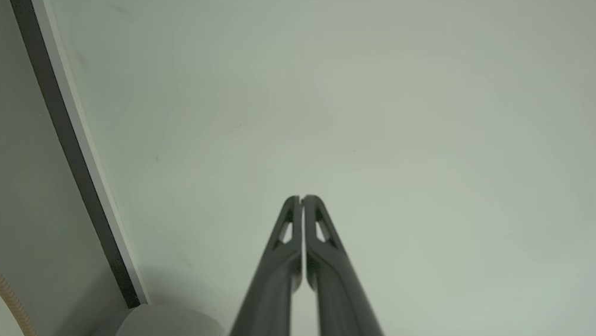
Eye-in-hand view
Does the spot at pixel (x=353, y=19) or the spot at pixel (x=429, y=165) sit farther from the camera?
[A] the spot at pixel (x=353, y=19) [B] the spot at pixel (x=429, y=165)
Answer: [B]
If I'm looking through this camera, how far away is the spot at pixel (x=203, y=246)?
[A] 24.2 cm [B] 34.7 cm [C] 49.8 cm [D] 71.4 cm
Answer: [D]
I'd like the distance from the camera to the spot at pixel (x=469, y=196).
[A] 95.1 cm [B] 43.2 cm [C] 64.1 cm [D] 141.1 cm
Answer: [C]
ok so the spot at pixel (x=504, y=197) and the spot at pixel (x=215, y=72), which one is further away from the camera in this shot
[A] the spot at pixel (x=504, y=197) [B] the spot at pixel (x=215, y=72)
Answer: [A]
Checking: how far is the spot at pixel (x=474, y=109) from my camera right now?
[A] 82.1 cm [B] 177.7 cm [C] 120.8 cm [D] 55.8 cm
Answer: [D]
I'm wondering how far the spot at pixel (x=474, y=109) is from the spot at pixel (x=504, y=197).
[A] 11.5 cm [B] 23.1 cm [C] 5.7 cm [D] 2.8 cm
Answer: [B]
